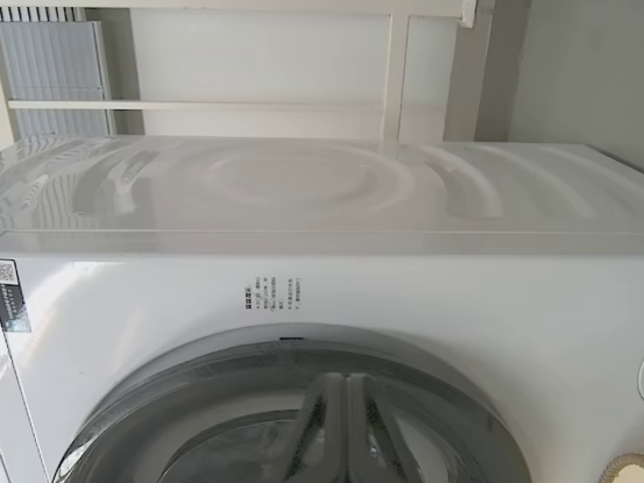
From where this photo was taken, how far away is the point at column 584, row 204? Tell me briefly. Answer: The camera is 0.535m from the point at column 584, row 204.
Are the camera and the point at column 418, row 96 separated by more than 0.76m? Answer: Yes.
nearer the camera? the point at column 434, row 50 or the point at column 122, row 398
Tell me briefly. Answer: The point at column 122, row 398, I think.
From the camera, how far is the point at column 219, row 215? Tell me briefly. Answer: Close to 0.496m.
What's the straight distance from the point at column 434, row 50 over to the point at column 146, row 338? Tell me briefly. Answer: Approximately 0.834m.
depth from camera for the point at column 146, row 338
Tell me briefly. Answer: Roughly 0.450m from the viewpoint.
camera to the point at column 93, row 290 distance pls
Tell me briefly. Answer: That's 0.432m.
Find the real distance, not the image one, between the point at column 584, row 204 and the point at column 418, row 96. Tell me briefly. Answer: Estimated: 0.621m.
